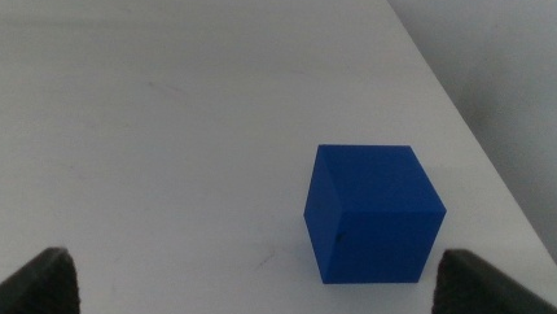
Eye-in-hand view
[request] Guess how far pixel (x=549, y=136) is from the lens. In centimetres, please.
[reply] 55.6 cm
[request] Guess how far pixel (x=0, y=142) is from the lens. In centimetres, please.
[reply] 35.6 cm
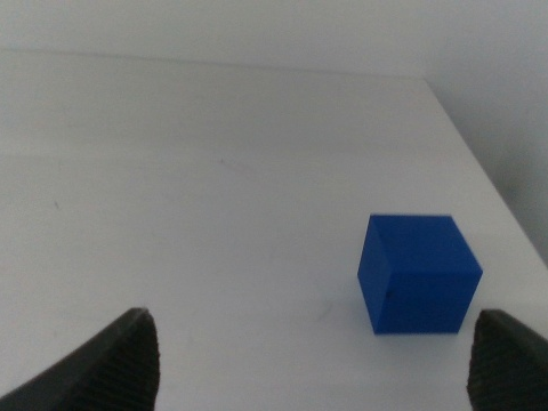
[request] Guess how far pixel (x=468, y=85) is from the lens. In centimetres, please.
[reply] 63.8 cm
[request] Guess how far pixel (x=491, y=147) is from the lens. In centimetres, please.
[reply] 68.7 cm
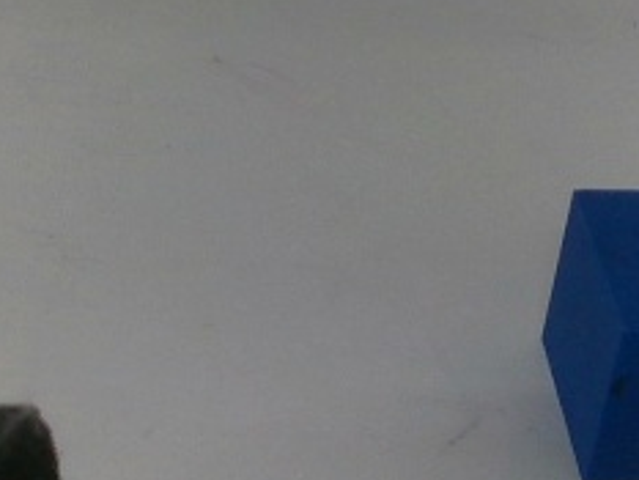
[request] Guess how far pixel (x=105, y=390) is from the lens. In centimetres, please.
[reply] 31.9 cm
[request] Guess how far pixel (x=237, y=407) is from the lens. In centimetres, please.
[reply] 31.7 cm
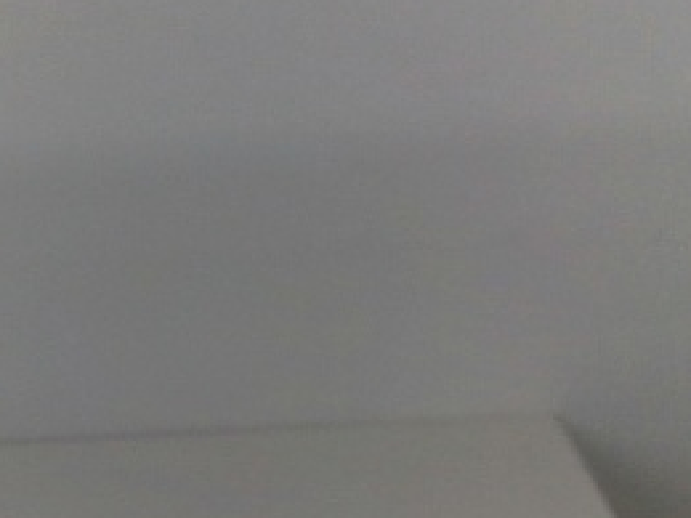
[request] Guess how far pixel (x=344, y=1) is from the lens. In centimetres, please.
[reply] 60.2 cm
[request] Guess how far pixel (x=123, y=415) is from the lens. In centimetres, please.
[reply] 66.8 cm
